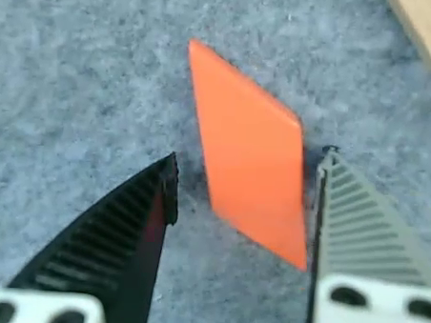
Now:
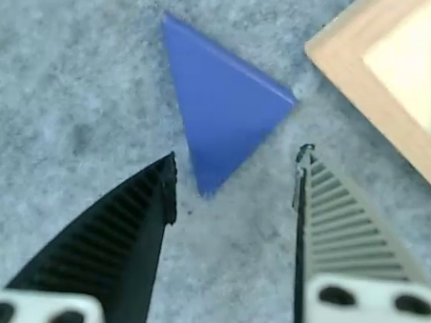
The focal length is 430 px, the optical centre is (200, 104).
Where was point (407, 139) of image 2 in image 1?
out of view
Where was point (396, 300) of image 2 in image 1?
on the gripper
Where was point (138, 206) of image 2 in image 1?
on the gripper
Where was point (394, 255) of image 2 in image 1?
on the gripper
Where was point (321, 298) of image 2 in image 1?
on the gripper
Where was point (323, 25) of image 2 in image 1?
out of view
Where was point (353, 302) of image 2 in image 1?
on the gripper
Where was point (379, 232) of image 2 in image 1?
on the gripper
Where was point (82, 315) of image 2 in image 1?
on the gripper
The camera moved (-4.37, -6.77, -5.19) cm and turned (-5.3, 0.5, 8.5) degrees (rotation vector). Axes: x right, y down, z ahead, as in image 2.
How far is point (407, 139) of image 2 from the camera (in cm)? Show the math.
Match in image 1: out of view, so can't triangulate
Estimated depth ≈ 13.1 cm
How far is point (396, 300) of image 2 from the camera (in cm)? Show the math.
Match in image 1: it moves with the camera, so can't triangulate
Estimated depth ≈ 7.2 cm
